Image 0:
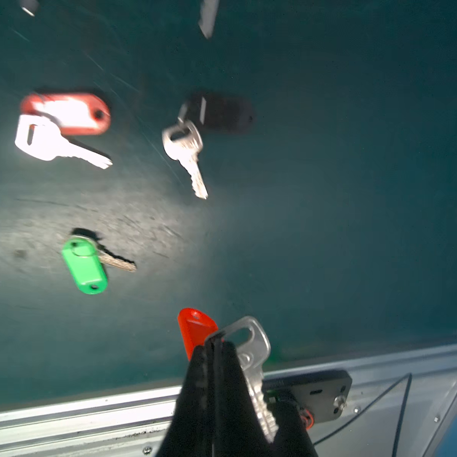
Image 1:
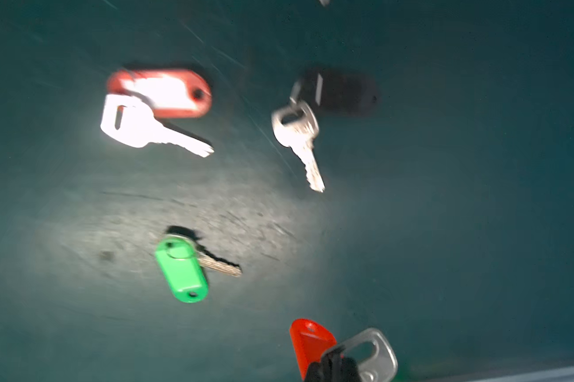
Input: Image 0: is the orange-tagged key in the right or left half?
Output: left
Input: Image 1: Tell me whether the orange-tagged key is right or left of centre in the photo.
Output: left
